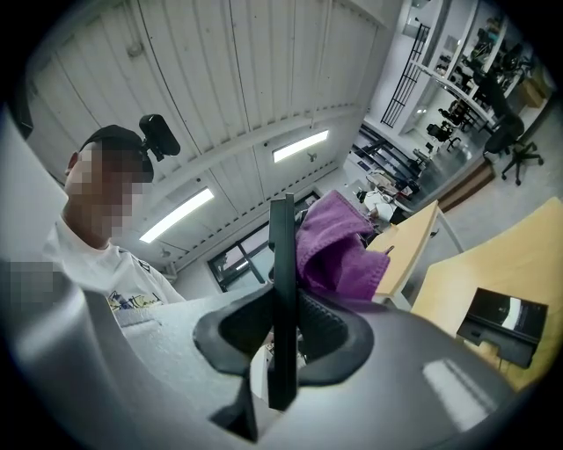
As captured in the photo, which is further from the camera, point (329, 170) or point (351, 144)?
point (329, 170)

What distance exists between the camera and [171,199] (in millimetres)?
1413

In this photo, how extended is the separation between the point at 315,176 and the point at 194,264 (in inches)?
138.32

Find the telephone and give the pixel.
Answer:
(282, 289)

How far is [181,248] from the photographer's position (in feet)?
7.199

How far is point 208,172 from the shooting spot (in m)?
1.516

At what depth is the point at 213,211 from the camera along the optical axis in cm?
210.9

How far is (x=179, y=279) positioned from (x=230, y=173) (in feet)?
8.243

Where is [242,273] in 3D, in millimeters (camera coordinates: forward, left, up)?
(2698, 909, -1140)

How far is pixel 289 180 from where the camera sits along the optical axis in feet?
9.486

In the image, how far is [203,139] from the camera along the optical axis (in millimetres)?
1160

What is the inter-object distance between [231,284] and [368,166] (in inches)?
194.13

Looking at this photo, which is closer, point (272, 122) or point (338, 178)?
point (272, 122)

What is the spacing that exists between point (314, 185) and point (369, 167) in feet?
6.757

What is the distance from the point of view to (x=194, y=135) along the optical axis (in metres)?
1.068

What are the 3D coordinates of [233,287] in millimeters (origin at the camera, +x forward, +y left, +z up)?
(2573, 1088, -1430)

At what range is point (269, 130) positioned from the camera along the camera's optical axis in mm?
1476

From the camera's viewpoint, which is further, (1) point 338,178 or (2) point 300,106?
(1) point 338,178
